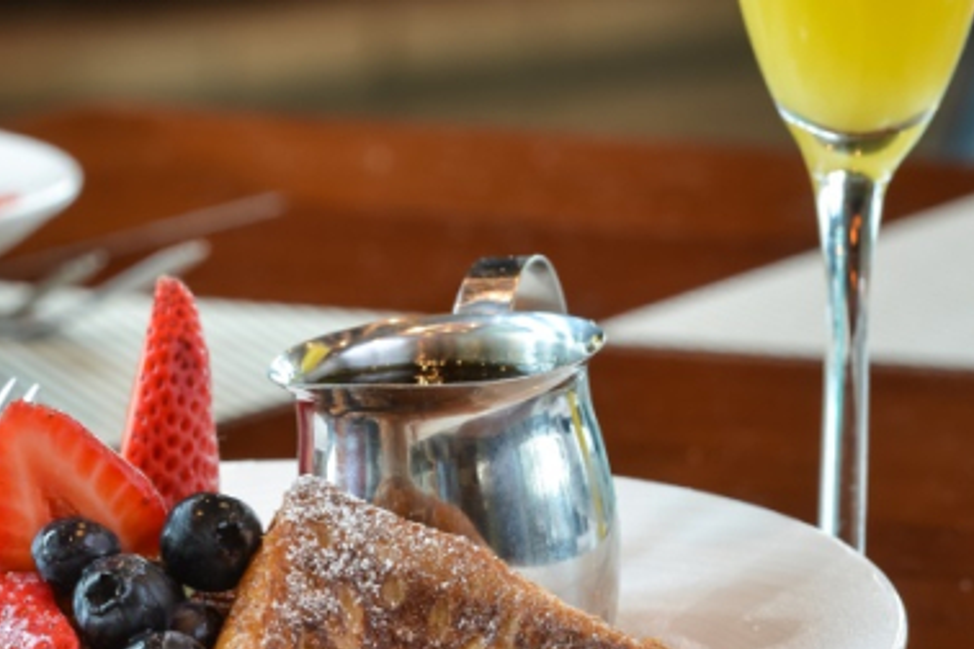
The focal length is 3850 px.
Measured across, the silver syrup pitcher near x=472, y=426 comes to 6.5 centimeters.
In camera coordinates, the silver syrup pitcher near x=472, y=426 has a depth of 72.9 centimeters.
